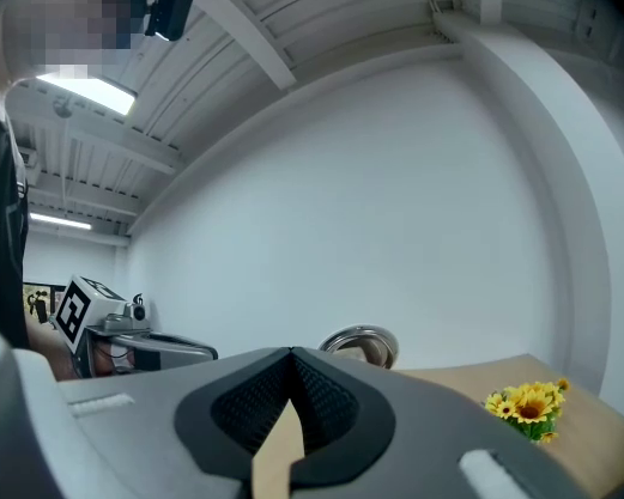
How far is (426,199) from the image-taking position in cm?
79.3

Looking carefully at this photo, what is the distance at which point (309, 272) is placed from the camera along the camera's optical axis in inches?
40.13

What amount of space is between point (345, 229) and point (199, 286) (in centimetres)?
140.0

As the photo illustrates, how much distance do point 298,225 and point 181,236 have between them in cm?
152.8

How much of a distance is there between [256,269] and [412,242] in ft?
3.098

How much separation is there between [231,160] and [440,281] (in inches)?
70.55

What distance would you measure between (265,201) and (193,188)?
1.172 meters

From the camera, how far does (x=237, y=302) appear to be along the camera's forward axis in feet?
4.024

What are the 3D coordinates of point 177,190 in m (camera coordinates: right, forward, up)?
(-1.719, 1.934, 0.798)

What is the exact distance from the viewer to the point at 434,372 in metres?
0.641

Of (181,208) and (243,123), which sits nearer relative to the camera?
(243,123)

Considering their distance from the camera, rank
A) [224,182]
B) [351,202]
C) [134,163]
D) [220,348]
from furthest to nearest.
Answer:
[134,163] > [224,182] > [220,348] > [351,202]

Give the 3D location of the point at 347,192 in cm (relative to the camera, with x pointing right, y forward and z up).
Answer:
(20.1, 98.6, 31.8)

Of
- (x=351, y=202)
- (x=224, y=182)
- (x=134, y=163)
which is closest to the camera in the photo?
(x=351, y=202)

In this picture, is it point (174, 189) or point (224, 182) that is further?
point (174, 189)

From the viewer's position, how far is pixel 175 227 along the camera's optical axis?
1832 mm

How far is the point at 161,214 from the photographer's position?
2.109 m

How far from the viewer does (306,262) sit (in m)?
1.036

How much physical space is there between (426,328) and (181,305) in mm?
2124

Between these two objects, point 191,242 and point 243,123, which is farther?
point 191,242

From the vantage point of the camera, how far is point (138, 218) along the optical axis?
2490 millimetres

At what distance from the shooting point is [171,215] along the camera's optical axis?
1.925 m

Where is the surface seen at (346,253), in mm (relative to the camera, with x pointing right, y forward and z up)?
(181, 942, -18)
